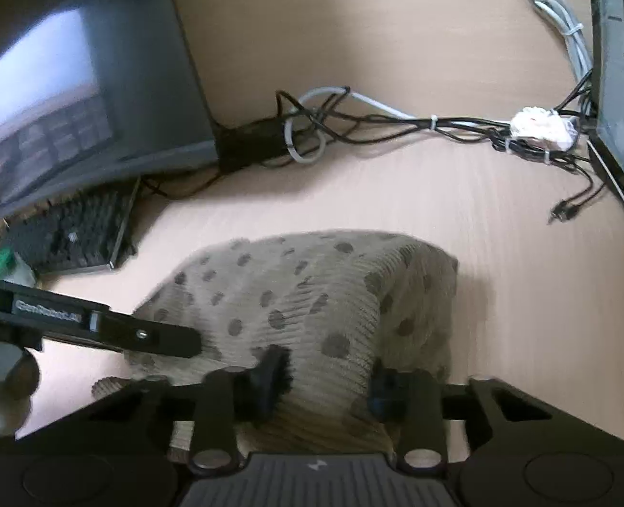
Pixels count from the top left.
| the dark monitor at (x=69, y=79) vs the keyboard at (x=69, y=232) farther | The keyboard |
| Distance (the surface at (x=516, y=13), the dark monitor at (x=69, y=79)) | 50.2 centimeters |
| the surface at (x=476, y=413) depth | 7.2 centimeters |
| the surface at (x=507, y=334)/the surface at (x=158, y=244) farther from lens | The surface at (x=158, y=244) |
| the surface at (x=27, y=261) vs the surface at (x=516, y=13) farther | The surface at (x=27, y=261) |
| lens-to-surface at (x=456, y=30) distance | 33.1 centimeters |
